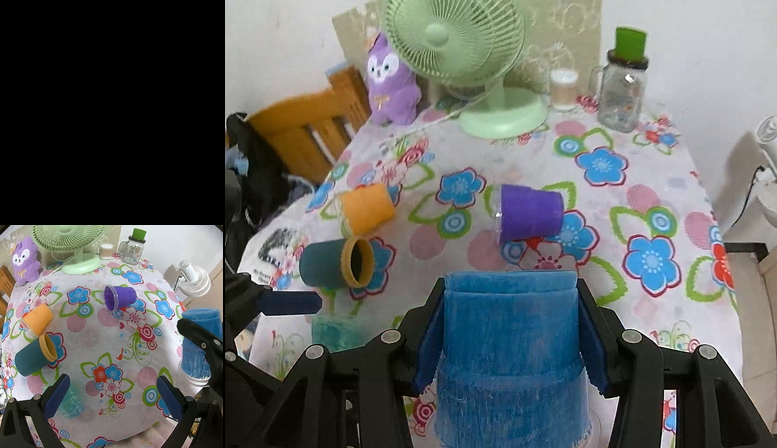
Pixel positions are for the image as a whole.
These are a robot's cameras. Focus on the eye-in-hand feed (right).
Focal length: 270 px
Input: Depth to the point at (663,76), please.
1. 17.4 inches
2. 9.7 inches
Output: 1
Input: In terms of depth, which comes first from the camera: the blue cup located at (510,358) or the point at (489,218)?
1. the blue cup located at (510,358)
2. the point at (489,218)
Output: 1
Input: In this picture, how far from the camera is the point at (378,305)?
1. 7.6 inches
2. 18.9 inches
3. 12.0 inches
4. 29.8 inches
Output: 3
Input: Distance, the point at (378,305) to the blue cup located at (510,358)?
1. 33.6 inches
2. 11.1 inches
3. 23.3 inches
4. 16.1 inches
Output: 2
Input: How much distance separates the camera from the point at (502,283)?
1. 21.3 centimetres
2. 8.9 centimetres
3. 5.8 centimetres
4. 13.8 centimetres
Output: 2
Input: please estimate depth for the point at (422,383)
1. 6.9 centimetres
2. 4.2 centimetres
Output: 1
